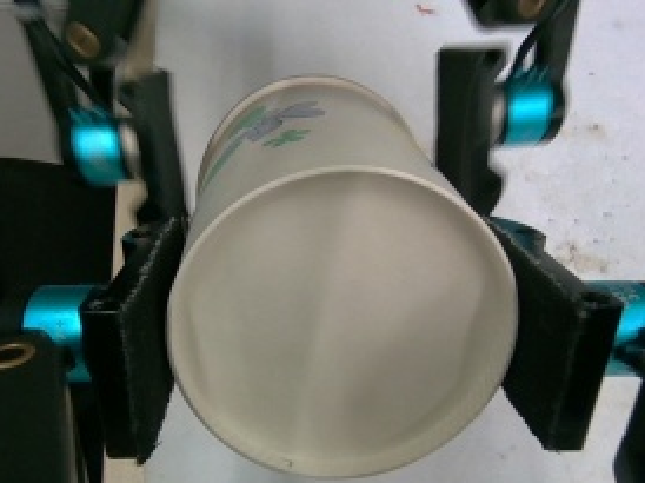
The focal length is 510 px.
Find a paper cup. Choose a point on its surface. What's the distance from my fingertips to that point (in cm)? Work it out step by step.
Where the fingertips would meet: pixel (327, 312), depth ≈ 11.2 cm
Paper cup: pixel (340, 331), depth ≈ 8.4 cm
Forward = object depth - fingertip depth = 8.4 - 11.2 = -2.8 cm
Right of the fingertips ≈ 0.0 cm
Down from the fingertips ≈ 0.1 cm
Total distance = √(forward² + right² + down²) = √((-2.8)² + 0.0² + 0.1²) = 2.8 cm
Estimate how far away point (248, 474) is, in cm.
16.9
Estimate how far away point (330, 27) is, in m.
0.27
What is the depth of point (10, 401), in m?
0.06
